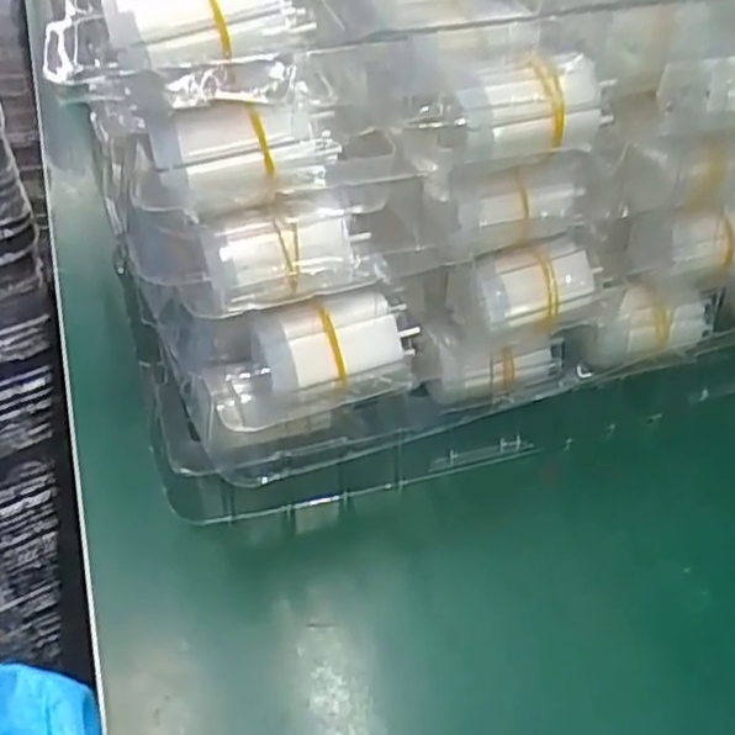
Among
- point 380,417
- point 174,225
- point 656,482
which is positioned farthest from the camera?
point 656,482

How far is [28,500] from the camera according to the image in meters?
0.704

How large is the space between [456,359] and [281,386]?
87 mm

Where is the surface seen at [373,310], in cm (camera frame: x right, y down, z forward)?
(0.2, -2.3, 31.1)

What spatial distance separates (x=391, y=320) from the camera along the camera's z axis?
1.023 feet

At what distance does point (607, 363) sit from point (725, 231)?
0.080 m

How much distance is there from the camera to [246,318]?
30.1 cm

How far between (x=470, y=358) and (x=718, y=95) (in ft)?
0.471

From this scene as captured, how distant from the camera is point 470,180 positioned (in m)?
0.308

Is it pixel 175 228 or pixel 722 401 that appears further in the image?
pixel 722 401

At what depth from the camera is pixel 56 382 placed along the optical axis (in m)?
0.638

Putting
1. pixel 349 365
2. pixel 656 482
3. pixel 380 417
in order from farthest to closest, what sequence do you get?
pixel 656 482
pixel 380 417
pixel 349 365

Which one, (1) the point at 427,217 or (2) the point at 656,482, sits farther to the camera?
(2) the point at 656,482

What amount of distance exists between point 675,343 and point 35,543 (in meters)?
0.602

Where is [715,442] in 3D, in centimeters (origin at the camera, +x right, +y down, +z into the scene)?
(17.3, 3.7, 38.9)

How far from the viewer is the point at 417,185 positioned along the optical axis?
295 millimetres

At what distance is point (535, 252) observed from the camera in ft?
1.109

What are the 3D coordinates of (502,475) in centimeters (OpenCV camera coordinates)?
(6.3, 5.0, 36.6)

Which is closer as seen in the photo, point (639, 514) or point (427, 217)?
point (427, 217)

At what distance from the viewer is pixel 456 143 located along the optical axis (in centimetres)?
28.3

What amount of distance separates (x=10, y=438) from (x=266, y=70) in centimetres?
51.8

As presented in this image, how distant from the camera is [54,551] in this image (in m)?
0.753
